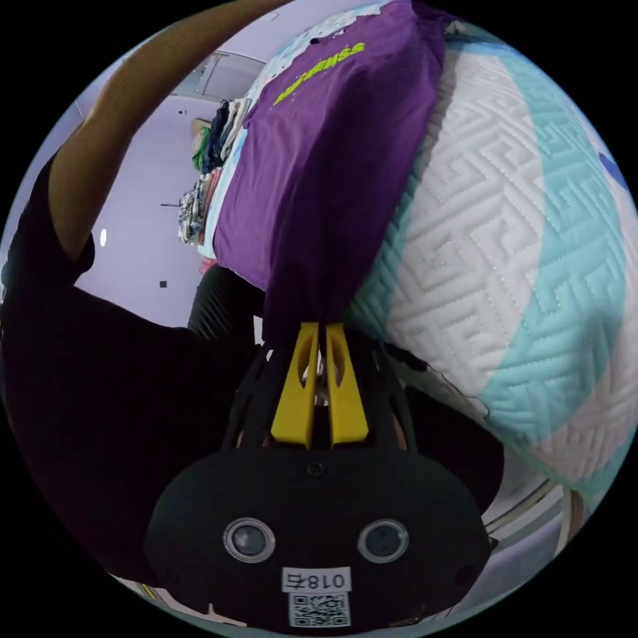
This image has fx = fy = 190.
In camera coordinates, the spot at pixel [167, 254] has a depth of 214.9 centimetres.
